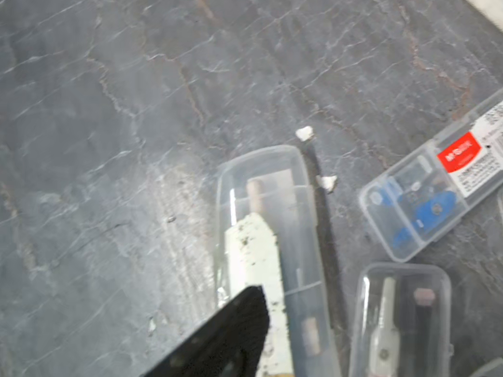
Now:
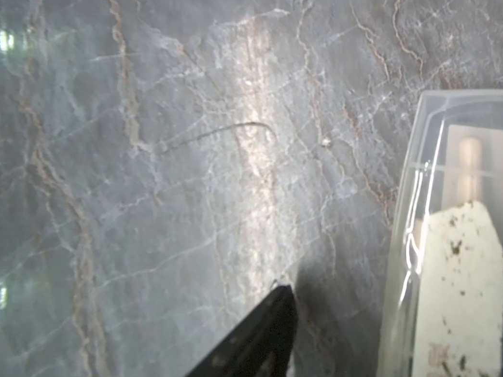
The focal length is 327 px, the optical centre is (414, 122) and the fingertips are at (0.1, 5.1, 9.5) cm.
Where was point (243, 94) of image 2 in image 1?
[108, 210]
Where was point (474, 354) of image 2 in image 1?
[266, 294]
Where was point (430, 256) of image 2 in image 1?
[231, 251]
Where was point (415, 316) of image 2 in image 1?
[228, 286]
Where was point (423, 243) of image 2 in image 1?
[226, 246]
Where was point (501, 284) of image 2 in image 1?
[275, 250]
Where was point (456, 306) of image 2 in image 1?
[251, 272]
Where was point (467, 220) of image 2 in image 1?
[248, 224]
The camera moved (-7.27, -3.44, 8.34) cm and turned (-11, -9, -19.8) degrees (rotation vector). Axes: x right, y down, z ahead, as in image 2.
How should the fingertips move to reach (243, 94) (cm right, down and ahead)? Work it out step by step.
Match in image 1: (108, 210)
Lens distortion: small
With the camera's turn undone = (108, 210) rotated by (11, 9, 19.8) degrees = (193, 53)
Disparity in x = 193 - 243 = -50 px
Pixels from centre = 193 - 414 = -221 px
Depth = (focal length · move right - pixels from centre · move ahead) / disparity = (327 · (-7.27) - (-221) · 8.34) / (-50) = (-2377.29 - (-1843.14)) / (-50) = -534.15 / (-50) = 10.7 cm
Right of the camera = (x - centre x) · depth / focal length = (243 - 414) · 10.7 / 327 = -5.6 cm
Down from the camera = (y - centre y) · depth / focal length = (94 - 122) · 10.7 / 327 = -0.9 cm
Offset = (right, down, depth) - fingertips = (-5.6, -0.9, 10.7) - (0.1, 5.1, 9.5) = (-5.7, -6.0, 1.2) cm
Is that point where the fingertips would close? no
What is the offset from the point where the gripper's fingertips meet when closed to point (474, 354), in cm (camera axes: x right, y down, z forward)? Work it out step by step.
Match in image 1: (266, 294)
Lens distortion: small
With the camera's turn undone = (266, 294) rotated by (11, 9, 19.8) degrees = (298, 170)
Disparity in y = 170 - 354 = -184 px
Pixels from centre = 170 - 122 = 48 px
Depth = (focal length · move down - pixels from centre · move ahead) / disparity = (327 · (-3.44) - 48 · 8.34) / (-184) = (-1124.88 - 400.32) / (-184) = -1525.2 / (-184) = 8.3 cm
Right of the camera ≈ 1.5 cm
Down from the camera ≈ 5.5 cm
Offset = (right, down, depth) - fingertips = (1.5, 5.5, 8.3) - (0.1, 5.1, 9.5) = (1.4, 0.4, -1.2) cm
Is that point where the fingertips would close? yes
